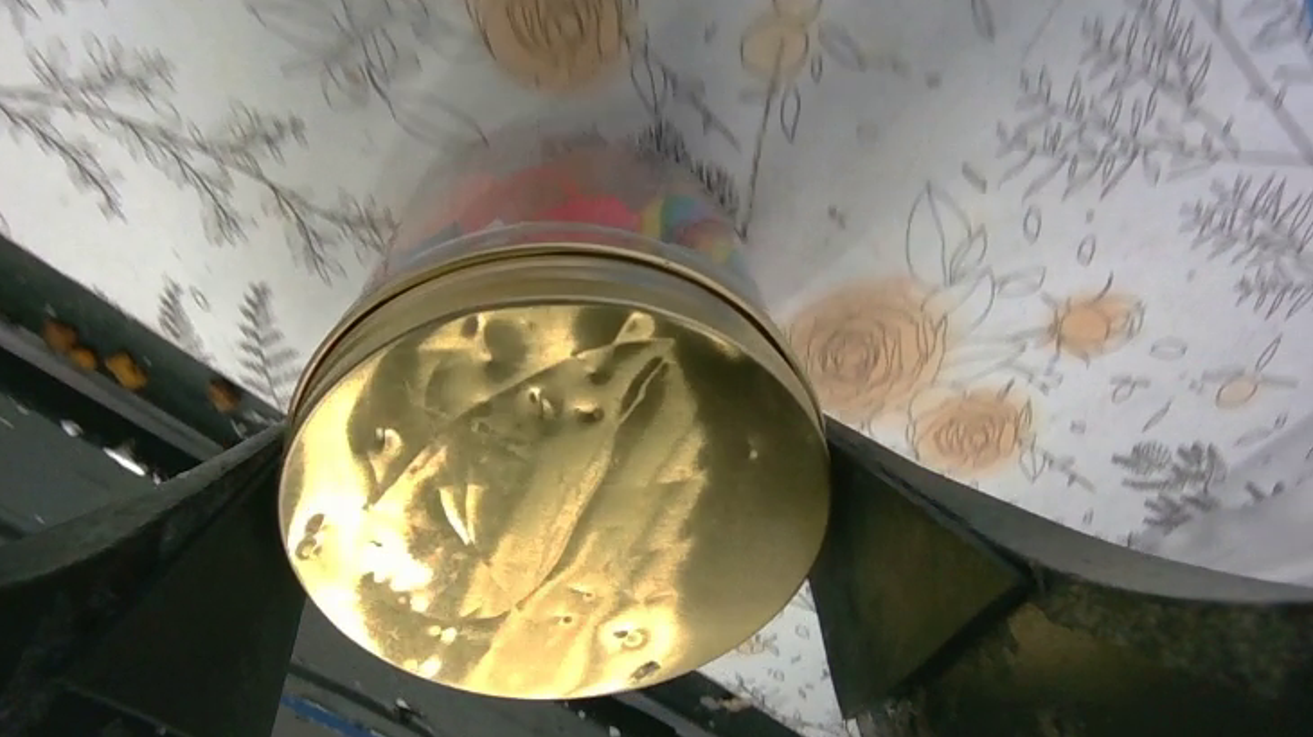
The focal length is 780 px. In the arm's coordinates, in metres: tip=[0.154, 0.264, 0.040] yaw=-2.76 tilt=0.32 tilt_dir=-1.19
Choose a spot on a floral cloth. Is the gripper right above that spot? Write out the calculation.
Floral cloth: at (975, 85)
Where the gripper would land: (557, 428)
Offset right in the picture ≈ 0.082 m
Offset up in the picture ≈ 0.054 m
Picture right, in the arm's axes = (cos(yaw), sin(yaw)) = (cos(-2.76), sin(-2.76)) = (-0.928, -0.372)
Picture up, in the arm's axes = (-sin(yaw), cos(yaw)) = (0.372, -0.928)
Move = offset right × picture right + offset up × picture up = 0.082 × (-0.928, -0.372) + 0.054 × (0.372, -0.928) = (-0.056, -0.081) m
Target = tip + move = (0.154, 0.264) + (-0.056, -0.081) = (0.098, 0.183) m
Distance to move = √((-0.056)² + (-0.081)²) = 0.098 m
Lined up (within 0.02 m)? 0.098 ≥ 0.02, so no
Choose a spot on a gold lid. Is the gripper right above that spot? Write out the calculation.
Gold lid: at (556, 486)
Where the gripper would land: (557, 428)
Offset right in the picture ≈ 0.001 m
Offset up in the picture ≈ 0.015 m, after correcting for the viewing angle (in raw pixels, the point is below the landing spot)
Picture right, in the arm's axes = (cos(yaw), sin(yaw)) = (cos(-2.76), sin(-2.76)) = (-0.928, -0.372)
Picture up, in the arm's axes = (-sin(yaw), cos(yaw)) = (0.372, -0.928)
Move = offset right × picture right + offset up × picture up = 0.001 × (-0.928, -0.372) + 0.015 × (0.372, -0.928) = (0.005, -0.014) m
Target = tip + move = (0.154, 0.264) + (0.005, -0.014) = (0.159, 0.250) m
Distance to move = √(0.005² + (-0.014)²) = 0.015 m
Lined up (within 0.02 m)? 0.015 < 0.02, so yes
